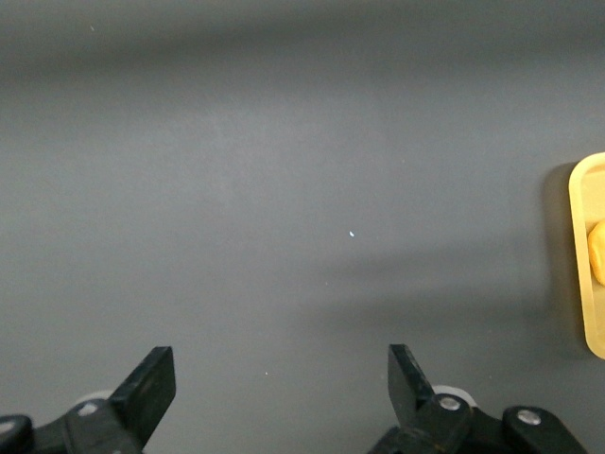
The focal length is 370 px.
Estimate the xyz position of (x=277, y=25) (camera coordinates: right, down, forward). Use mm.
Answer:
(-35, -261, 461)

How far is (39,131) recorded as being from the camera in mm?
482

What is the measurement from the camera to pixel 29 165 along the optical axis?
48.7 cm

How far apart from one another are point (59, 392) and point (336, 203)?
18.68 inches

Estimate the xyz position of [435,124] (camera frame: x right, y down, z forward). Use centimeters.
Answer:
(16.6, -13.6, 46.7)

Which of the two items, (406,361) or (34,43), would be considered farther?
(34,43)

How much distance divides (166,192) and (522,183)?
465 mm

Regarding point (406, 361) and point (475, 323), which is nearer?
point (406, 361)

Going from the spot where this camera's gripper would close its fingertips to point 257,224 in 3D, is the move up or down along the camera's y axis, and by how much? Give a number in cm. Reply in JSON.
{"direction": "up", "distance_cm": 7.1}

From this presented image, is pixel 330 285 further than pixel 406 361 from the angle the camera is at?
Yes

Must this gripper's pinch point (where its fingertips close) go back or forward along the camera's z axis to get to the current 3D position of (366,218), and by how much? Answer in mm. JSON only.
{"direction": "forward", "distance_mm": 317}

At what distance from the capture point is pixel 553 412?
50.0cm

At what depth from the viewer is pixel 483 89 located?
46.1 centimetres

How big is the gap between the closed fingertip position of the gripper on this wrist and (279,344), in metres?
0.35

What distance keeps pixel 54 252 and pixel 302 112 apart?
386 mm

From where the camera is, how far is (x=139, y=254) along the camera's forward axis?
1.621 ft

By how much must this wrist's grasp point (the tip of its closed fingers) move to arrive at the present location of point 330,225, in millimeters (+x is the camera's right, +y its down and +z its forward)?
(43, -69, 319)

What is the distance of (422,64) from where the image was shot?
46.0 centimetres

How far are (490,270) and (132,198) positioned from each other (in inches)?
19.08

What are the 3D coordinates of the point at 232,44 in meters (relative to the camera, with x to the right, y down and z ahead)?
(-0.094, -0.237, 0.465)

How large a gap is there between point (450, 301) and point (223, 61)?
0.43 m

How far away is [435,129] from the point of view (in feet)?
1.53

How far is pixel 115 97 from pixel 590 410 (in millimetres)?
763

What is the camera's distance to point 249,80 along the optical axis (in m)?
0.47

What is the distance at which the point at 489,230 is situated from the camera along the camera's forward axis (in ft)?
1.57
